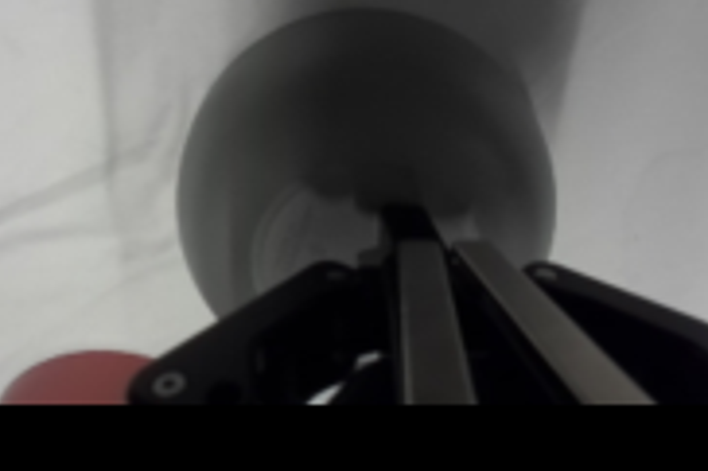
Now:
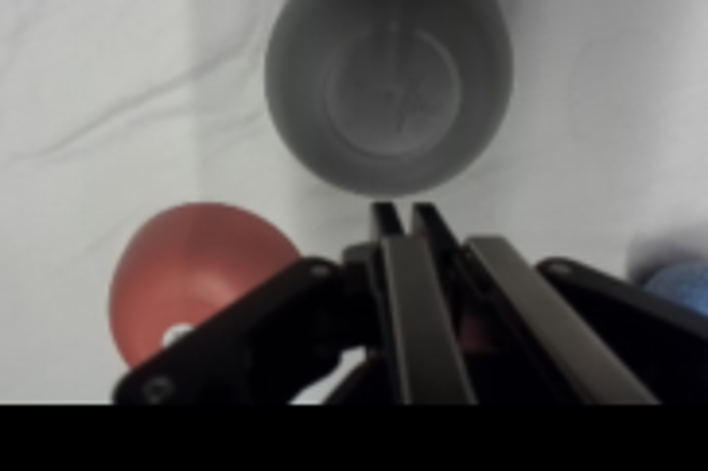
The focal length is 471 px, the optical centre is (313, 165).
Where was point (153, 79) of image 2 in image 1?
[20, 186]
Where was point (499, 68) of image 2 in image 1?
[538, 214]
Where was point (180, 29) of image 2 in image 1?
[56, 118]
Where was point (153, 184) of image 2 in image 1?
[30, 324]
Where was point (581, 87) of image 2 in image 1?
[644, 220]
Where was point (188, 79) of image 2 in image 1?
[72, 188]
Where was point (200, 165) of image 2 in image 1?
[95, 302]
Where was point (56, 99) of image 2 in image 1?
out of view
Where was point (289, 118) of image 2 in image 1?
[209, 282]
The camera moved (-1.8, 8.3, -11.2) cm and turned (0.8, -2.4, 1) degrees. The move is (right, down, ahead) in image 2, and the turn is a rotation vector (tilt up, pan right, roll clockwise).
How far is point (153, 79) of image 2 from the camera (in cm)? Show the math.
Same point in image 1: (20, 186)
Lens distortion: small
Corrected for the turn = (20, 186) rotated by (-0.8, 2.4, -1) degrees = (47, 197)
Shift in y = 197 - 79 = 118 px
Pixels from centre = 197 - 165 = 32 px
Depth = (focal length * move down - pixels from centre * move ahead) / shift = (471 * 8.3 - 32 * (-11.2)) / 118 = (3909.3 - (-358.4)) / 118 = 4267.7 / 118 = 36.2 cm
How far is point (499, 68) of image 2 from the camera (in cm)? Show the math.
Same point in image 1: (538, 214)
Lens distortion: small
Corrected for the turn = (538, 214) rotated by (-0.8, 2.4, -1) degrees = (564, 218)
Shift in y = 218 - 68 = 150 px
Pixels from centre = 218 - 165 = 53 px
Depth = (focal length * move down - pixels from centre * move ahead) / shift = (471 * 8.3 - 53 * (-11.2)) / 150 = (3909.3 - (-593.6)) / 150 = 4502.9 / 150 = 30.0 cm
